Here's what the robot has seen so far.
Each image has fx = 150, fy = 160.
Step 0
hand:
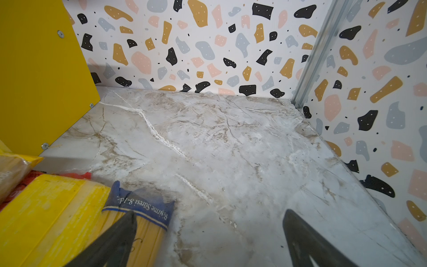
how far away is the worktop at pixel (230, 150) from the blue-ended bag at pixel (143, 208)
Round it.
17 cm.
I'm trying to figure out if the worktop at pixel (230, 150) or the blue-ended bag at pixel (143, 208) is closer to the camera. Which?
The blue-ended bag.
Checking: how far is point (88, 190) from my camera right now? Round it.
17 cm.
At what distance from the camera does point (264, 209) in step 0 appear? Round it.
20 cm.
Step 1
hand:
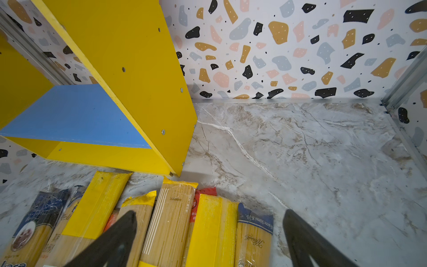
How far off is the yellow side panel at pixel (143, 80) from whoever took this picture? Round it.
25 cm.
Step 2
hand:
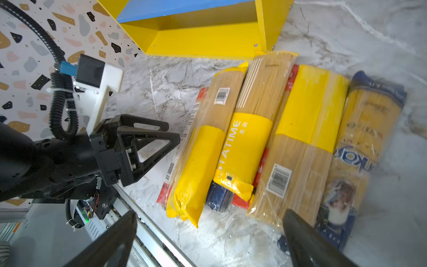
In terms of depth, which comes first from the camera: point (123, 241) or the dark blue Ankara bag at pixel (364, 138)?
Point (123, 241).
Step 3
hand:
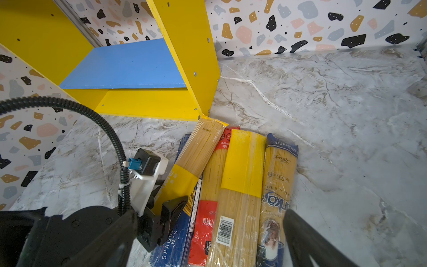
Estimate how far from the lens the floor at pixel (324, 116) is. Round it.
37 cm.
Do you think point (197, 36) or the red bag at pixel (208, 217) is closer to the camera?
The red bag at pixel (208, 217).
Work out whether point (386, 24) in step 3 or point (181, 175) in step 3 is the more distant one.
Point (386, 24) in step 3.
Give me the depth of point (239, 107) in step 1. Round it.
51 cm.
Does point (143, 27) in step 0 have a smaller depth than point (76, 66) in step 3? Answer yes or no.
Yes.
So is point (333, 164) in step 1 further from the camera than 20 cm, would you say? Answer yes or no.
Yes.
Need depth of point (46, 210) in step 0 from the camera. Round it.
14 cm.
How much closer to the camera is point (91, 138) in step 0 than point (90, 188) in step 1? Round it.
10 cm.
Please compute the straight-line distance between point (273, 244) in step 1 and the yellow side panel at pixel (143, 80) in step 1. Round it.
36 cm.
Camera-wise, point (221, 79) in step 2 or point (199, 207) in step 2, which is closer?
Point (199, 207) in step 2.
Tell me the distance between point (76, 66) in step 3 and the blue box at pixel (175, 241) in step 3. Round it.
65 cm.
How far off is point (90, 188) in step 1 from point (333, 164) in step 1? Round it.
59 cm.
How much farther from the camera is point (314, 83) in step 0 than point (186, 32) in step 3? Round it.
14 cm.
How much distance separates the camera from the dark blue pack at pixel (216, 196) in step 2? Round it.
26 cm.
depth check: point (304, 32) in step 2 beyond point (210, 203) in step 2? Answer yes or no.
Yes.
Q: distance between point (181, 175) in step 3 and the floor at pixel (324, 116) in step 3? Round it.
37 cm.
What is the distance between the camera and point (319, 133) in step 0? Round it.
42 cm.
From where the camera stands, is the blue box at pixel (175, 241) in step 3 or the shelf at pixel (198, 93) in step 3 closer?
The blue box.
